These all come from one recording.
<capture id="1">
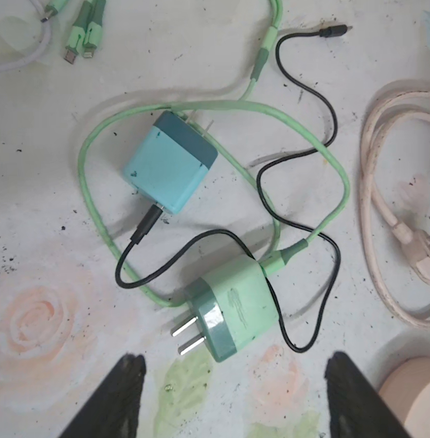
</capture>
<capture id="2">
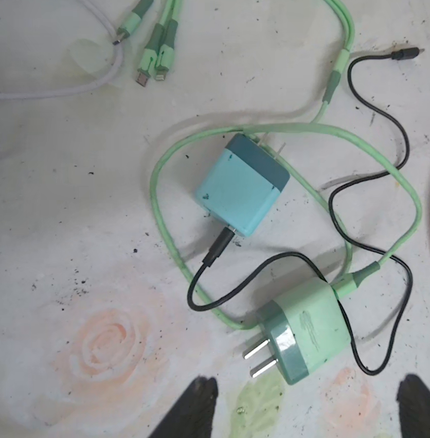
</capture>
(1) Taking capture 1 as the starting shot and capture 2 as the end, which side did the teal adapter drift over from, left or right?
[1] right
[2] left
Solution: [2] left
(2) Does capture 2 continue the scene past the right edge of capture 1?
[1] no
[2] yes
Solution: [1] no
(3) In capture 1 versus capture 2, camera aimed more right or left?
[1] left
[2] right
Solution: [2] right
